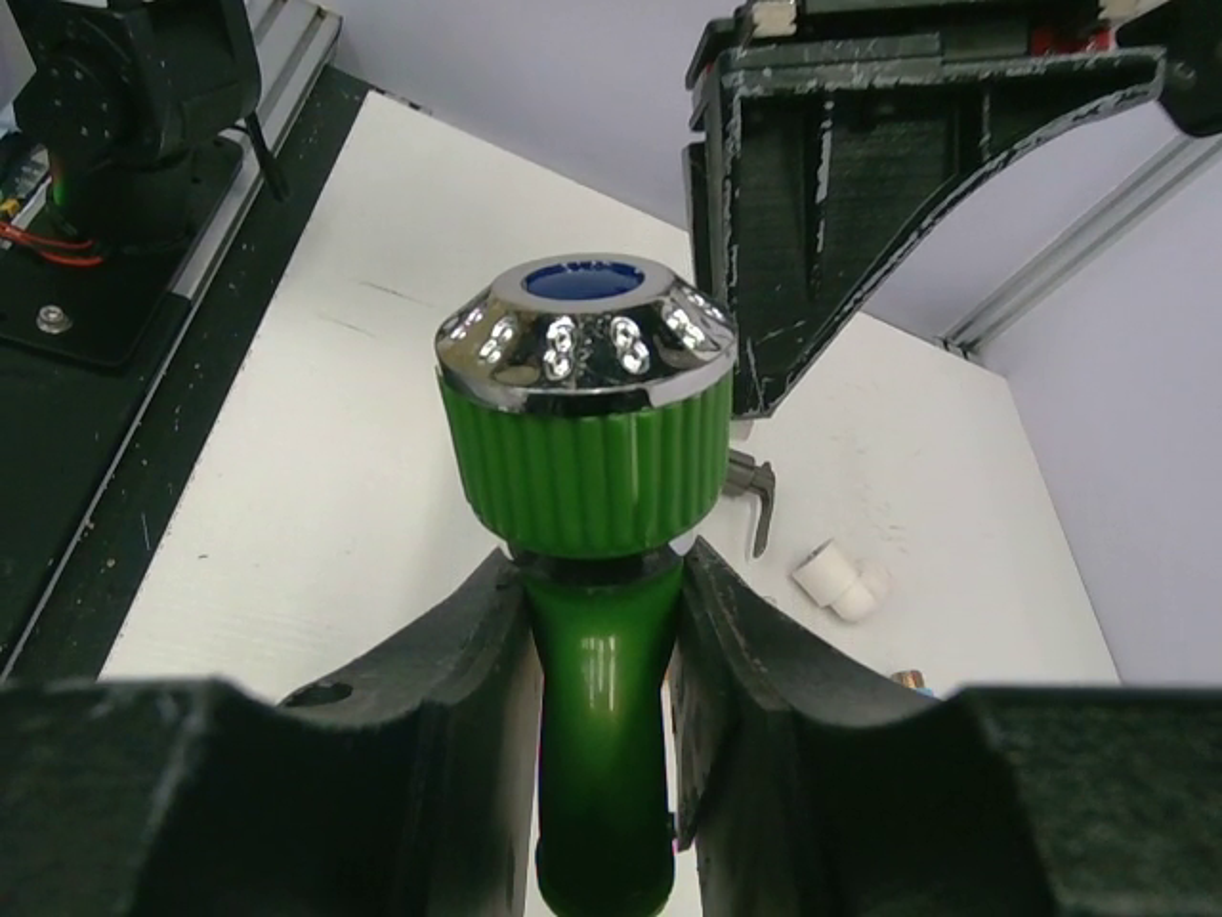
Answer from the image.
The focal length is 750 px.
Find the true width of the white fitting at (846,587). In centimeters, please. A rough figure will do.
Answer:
3 centimeters.
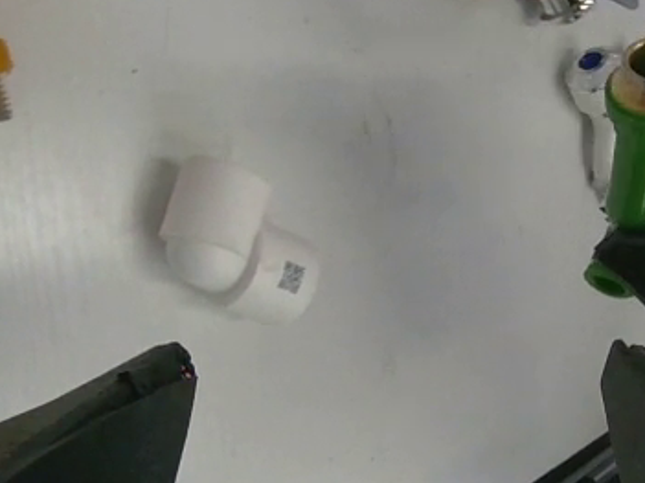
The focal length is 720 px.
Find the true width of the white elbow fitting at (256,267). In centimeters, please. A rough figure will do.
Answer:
6 centimeters.
